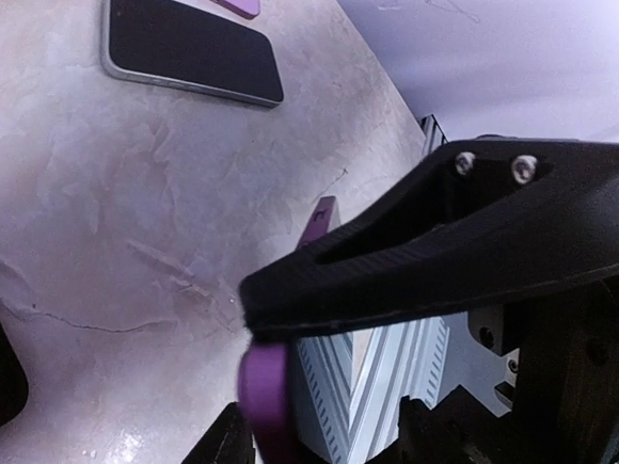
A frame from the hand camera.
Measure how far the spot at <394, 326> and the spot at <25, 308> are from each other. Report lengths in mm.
284 mm
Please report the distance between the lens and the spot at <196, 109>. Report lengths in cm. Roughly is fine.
22 cm
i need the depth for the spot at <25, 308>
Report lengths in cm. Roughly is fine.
12 cm
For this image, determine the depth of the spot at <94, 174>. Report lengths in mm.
163 mm
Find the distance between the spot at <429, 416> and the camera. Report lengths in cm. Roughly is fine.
8 cm
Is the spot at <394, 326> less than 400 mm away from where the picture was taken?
yes
